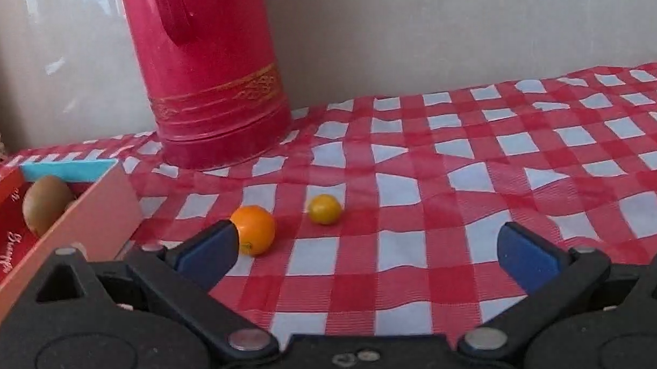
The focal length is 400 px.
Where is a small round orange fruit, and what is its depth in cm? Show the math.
Pixel: (255, 225)
Endpoints: (248, 205), (262, 253)
Size in the image = √((262 − 248)² + (253 − 205)²) = 50 px
Actual size ≈ 3.2 cm
Depth = focal length × actual size / size in the image = 400 × 3.2 / 50 = 25.6 cm
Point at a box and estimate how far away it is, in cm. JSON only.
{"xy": [102, 220], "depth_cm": 24.0}
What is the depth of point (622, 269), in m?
0.078
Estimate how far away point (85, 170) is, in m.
0.282
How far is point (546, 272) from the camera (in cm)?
9.3
